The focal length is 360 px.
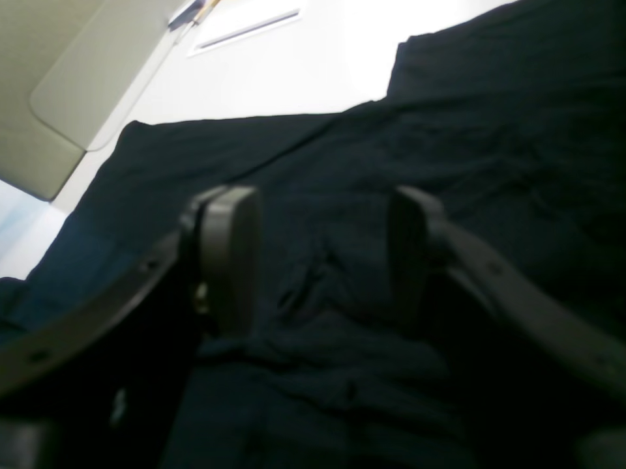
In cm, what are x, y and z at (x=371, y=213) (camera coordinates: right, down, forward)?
(4.0, -1.5, 24.7)

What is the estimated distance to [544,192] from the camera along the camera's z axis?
198mm

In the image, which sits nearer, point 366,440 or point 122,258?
point 366,440

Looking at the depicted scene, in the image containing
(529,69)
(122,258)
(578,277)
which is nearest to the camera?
(578,277)

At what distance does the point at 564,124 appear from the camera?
0.688 ft

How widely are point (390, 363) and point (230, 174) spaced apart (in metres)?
0.231

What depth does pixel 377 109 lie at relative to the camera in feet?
0.953

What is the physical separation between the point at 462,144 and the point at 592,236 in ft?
0.310

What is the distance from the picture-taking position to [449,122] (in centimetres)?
25.0

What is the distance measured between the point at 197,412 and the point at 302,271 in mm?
120

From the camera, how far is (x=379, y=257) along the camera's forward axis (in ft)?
0.752

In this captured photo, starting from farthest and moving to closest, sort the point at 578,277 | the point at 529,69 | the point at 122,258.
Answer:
1. the point at 122,258
2. the point at 529,69
3. the point at 578,277

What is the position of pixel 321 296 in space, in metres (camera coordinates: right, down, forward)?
(0.006, 0.041, 0.237)

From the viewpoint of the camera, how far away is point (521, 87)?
23.5cm

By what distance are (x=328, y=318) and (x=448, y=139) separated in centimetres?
14.7

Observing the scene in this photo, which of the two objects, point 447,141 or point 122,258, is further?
point 122,258

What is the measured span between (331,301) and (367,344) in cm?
3.7

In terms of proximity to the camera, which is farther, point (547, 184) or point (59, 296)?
point (59, 296)

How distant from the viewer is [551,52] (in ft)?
0.777

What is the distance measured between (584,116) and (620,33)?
6.9cm

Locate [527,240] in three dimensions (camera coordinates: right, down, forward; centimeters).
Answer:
(11.7, 0.3, 19.2)

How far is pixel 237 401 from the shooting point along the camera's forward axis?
0.768 ft

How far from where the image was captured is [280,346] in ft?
0.775
